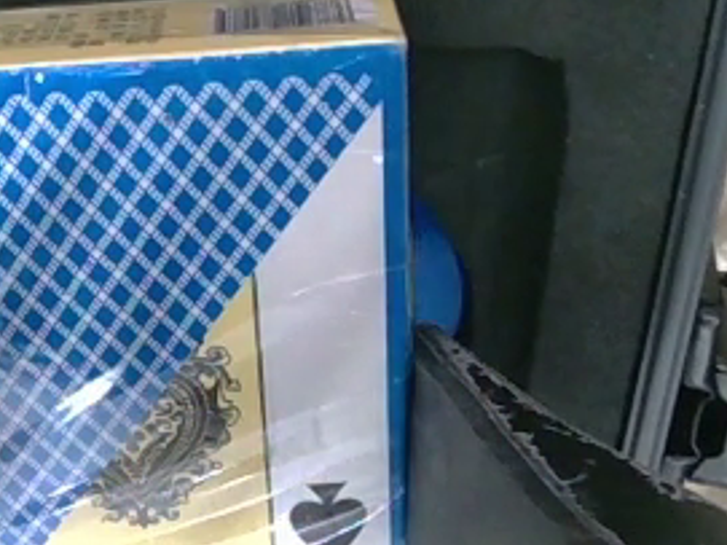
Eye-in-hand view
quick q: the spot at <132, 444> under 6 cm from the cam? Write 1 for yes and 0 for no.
0

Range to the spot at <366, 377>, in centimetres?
About 13.1 cm

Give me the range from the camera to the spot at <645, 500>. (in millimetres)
About 94 mm

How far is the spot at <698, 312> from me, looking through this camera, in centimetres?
About 15.3 cm

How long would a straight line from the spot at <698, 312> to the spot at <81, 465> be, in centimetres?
About 7.8 cm

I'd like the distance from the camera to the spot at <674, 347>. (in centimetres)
About 15.3 cm

